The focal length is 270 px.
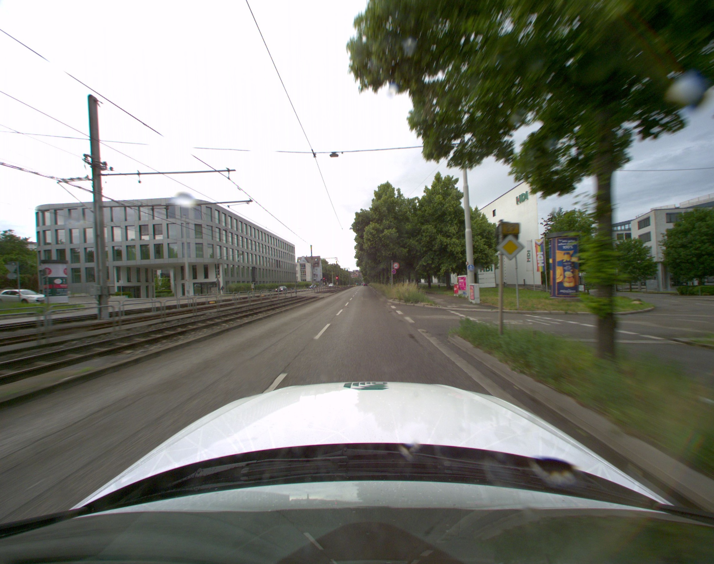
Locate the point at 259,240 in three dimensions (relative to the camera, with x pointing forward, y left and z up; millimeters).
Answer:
(73776, 28359, 10849)

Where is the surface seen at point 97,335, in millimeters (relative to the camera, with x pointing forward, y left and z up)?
(9010, 8921, -1825)

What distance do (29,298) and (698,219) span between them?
245 ft

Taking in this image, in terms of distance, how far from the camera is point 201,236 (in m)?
49.6

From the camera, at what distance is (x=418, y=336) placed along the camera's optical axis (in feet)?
24.7

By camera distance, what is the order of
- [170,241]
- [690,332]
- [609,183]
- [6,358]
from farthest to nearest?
[170,241] → [690,332] → [6,358] → [609,183]

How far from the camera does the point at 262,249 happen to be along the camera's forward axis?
76.4 metres

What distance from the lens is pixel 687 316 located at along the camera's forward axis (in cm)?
1109

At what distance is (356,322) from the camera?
10.5 metres

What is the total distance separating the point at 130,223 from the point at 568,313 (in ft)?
207

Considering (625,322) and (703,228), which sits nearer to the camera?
(625,322)

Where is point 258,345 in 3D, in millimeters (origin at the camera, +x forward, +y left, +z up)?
(6916, 2681, -1660)

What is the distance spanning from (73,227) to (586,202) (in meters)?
70.8

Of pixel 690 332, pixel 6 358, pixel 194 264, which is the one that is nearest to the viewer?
pixel 6 358

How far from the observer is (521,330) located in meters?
6.41

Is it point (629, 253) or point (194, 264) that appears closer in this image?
point (194, 264)

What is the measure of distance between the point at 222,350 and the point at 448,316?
29.5 feet

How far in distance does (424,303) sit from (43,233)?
2741 inches

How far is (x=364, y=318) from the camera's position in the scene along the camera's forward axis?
11674 mm

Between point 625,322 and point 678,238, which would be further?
point 678,238

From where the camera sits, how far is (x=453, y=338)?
22.2 ft

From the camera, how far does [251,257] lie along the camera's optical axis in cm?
6892

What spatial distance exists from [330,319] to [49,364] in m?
8.15
